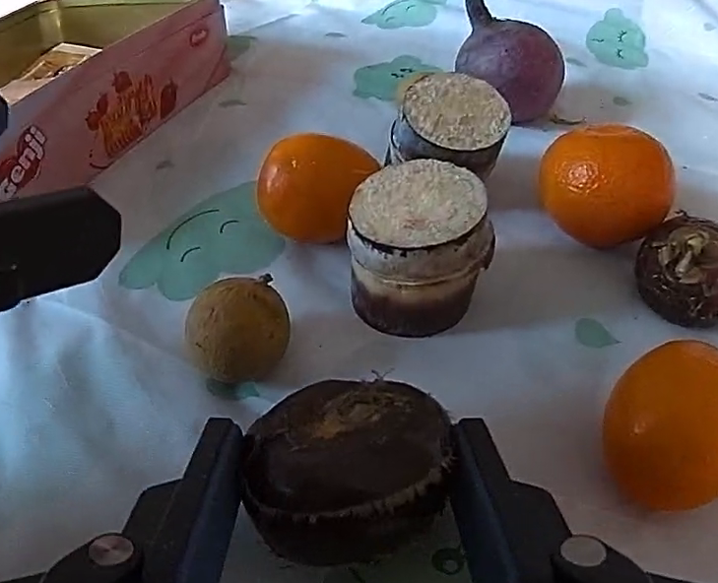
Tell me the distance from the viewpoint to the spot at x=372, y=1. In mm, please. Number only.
405
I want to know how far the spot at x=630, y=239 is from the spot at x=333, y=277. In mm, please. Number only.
97
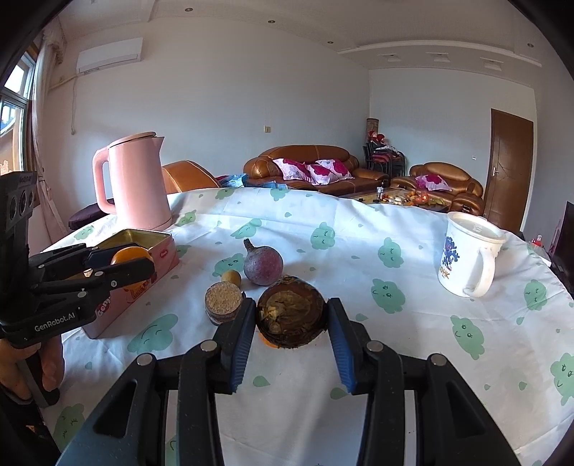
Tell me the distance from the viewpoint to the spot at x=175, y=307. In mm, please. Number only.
231
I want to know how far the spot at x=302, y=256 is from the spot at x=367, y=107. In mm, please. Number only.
4864
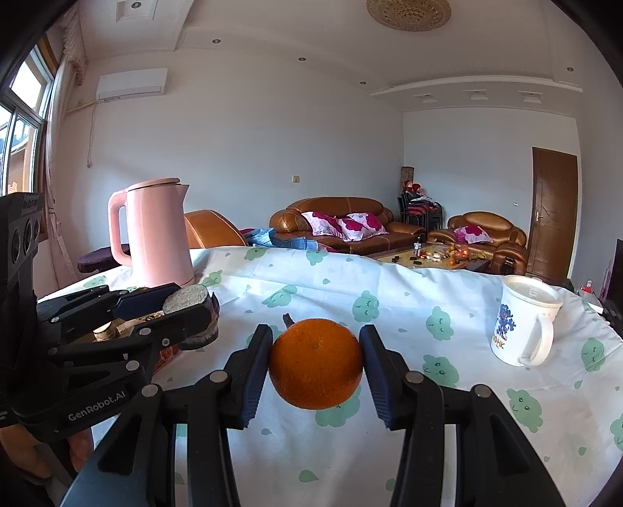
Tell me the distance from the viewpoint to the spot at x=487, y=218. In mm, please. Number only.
2924
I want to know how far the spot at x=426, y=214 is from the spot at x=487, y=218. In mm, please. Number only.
1058
